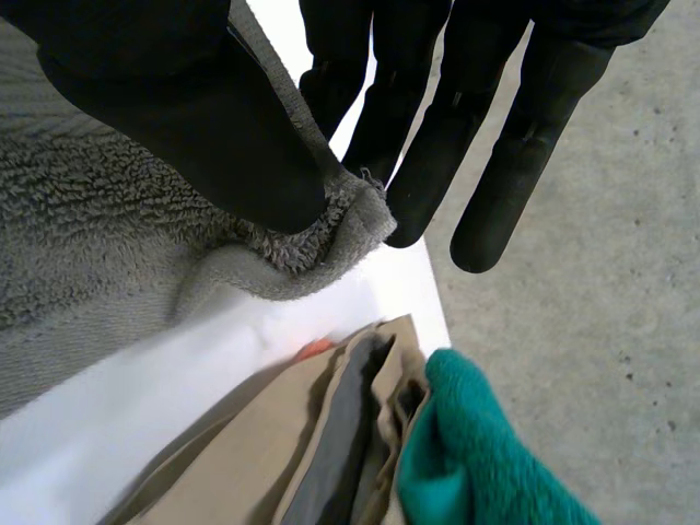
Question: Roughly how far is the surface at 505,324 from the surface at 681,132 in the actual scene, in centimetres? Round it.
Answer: 29 cm

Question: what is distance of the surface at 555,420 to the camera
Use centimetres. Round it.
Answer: 57 cm

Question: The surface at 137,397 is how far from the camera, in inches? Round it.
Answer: 7 in

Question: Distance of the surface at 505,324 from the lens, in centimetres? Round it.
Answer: 57 cm

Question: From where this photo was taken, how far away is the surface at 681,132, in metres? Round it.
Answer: 0.45 m

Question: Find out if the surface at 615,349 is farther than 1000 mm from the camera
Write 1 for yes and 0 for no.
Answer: 0

